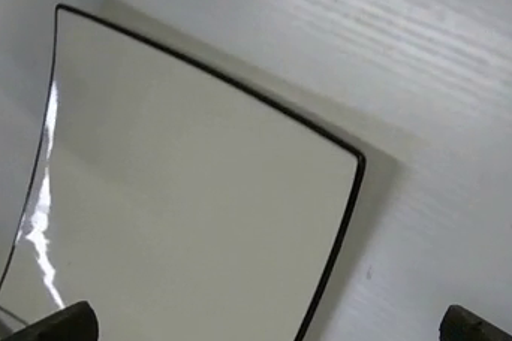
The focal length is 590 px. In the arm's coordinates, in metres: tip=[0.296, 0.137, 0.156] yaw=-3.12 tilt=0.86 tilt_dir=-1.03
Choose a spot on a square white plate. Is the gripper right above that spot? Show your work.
Square white plate: at (189, 207)
Where the gripper would land: (433, 242)
Offset right in the picture ≈ -0.144 m
Offset up in the picture ≈ 0.009 m
Picture right, in the arm's axes = (cos(yaw), sin(yaw)) = (cos(-3.12), sin(-3.12)) = (-1.000, -0.022)
Picture up, in the arm's axes = (-sin(yaw), cos(yaw)) = (0.022, -1.000)
Move = offset right × picture right + offset up × picture up = -0.144 × (-1.000, -0.022) + 0.009 × (0.022, -1.000) = (0.144, -0.006) m
New position = tip + move = (0.296, 0.137) + (0.144, -0.006) = (0.440, 0.131) m
Distance to move = √(0.144² + (-0.006)²) = 0.144 m
Lined up (within 0.02 m)? 0.144 ≥ 0.02, so no
